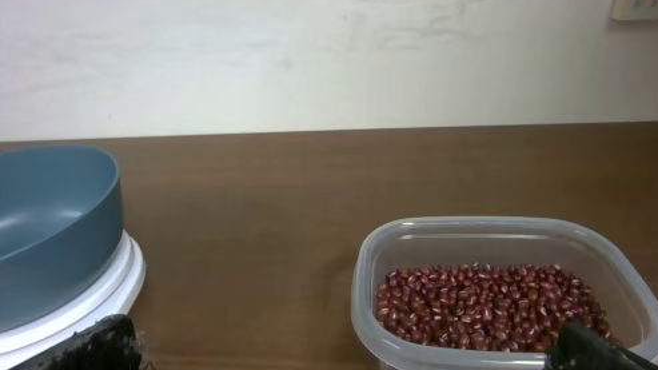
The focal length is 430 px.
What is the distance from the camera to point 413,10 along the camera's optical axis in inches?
21.34

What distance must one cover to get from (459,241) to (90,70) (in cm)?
55.6

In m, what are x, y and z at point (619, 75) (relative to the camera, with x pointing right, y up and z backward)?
(0.395, 0.148, -0.564)

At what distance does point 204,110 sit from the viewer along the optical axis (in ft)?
2.05

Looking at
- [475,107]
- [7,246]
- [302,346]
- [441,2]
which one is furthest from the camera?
[475,107]

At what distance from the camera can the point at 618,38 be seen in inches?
21.31

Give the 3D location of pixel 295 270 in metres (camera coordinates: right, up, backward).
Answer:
(-0.028, -0.073, -0.374)

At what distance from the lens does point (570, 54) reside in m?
0.56

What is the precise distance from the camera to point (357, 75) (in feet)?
1.93

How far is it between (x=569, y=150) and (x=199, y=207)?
0.45m

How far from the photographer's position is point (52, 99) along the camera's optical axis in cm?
63.0

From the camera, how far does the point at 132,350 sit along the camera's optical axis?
9.6cm

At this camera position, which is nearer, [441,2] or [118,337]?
[118,337]

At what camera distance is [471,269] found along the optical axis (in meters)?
0.29

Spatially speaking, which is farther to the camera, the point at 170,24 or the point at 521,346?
the point at 170,24

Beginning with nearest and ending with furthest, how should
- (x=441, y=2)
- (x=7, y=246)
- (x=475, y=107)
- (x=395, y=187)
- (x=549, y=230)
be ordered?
(x=549, y=230) < (x=7, y=246) < (x=395, y=187) < (x=441, y=2) < (x=475, y=107)

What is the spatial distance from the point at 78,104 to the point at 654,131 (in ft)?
2.64

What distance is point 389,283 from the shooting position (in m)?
0.29

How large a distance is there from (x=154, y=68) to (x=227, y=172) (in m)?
0.19

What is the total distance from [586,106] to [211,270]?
21.26 inches

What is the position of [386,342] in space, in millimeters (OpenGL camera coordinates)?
(29, -78, -214)

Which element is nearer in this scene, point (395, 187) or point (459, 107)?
point (395, 187)

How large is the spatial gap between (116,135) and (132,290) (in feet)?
1.28
